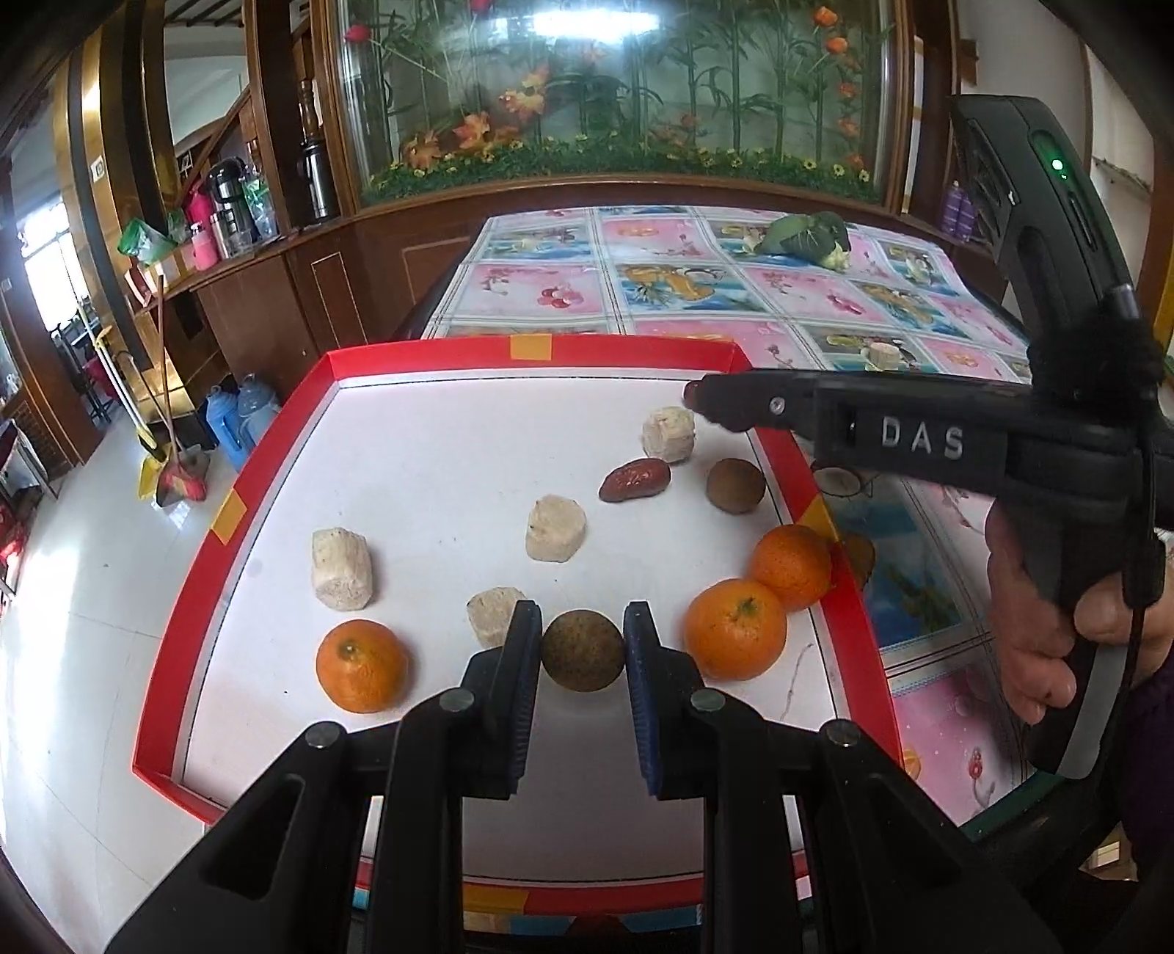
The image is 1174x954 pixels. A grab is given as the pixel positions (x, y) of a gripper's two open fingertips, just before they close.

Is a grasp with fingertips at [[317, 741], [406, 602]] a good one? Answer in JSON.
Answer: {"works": true}

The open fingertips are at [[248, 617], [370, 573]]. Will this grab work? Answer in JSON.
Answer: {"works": false, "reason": "misses"}

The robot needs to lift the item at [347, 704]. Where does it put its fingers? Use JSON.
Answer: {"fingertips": [[326, 733], [423, 624]]}

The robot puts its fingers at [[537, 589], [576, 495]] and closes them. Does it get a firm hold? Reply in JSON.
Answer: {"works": true}

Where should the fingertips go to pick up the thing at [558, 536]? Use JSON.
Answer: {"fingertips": [[500, 541], [611, 536]]}

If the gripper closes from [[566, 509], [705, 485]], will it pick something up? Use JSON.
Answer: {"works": false, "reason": "blocked"}

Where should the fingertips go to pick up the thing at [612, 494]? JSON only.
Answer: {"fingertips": [[590, 470], [685, 508]]}

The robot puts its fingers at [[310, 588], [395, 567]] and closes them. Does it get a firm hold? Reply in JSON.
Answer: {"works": true}

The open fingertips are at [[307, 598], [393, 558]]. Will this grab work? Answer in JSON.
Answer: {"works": true}

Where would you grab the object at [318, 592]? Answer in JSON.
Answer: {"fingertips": [[305, 588], [403, 569]]}

